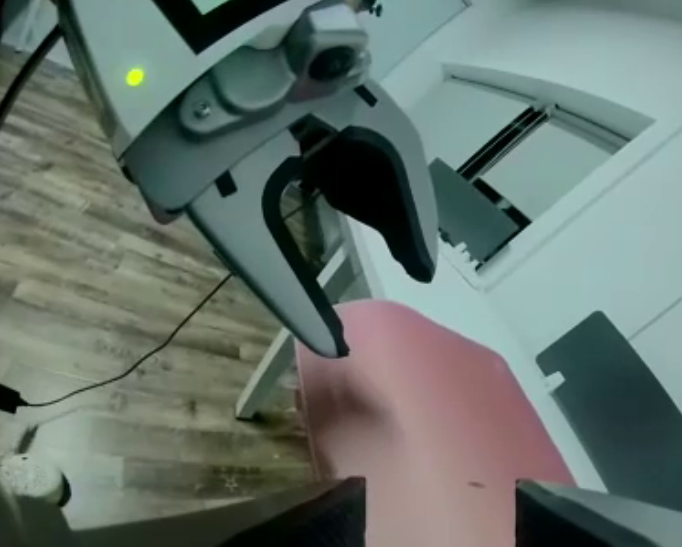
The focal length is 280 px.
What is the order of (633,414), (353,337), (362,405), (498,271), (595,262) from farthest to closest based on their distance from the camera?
(498,271), (595,262), (633,414), (353,337), (362,405)

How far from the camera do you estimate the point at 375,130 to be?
4.87 inches

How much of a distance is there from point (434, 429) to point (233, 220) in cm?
22.7

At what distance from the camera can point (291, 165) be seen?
0.380ft

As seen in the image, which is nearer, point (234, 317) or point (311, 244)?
point (234, 317)

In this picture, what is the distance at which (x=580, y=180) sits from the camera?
3.496 ft

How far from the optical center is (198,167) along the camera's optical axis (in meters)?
0.096

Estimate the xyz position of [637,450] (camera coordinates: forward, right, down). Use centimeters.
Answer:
(31.6, 69.2, 40.0)

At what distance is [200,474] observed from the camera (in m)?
0.712

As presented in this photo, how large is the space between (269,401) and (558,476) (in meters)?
1.030

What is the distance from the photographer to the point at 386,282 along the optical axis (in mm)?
421

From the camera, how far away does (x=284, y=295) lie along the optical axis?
10.9 cm

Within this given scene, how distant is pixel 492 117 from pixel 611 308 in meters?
1.698

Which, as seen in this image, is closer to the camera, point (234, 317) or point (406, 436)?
point (406, 436)

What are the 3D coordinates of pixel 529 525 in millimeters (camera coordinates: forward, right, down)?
(46, 51, 73)

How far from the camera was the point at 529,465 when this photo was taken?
0.244m

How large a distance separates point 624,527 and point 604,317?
2.754 feet

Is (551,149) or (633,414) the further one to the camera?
(551,149)

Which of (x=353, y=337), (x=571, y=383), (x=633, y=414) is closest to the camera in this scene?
(x=353, y=337)

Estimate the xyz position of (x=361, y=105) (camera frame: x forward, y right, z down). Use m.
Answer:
(0.121, 0.005, -0.075)

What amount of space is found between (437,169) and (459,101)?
1.201 metres

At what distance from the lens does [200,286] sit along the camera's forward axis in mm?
1324

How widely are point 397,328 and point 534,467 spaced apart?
0.906 ft
